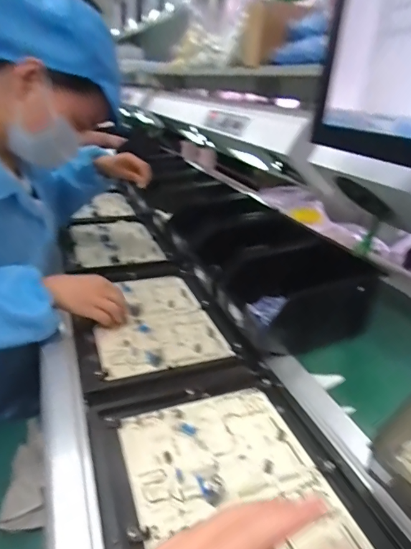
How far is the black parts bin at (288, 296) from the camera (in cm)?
64.6
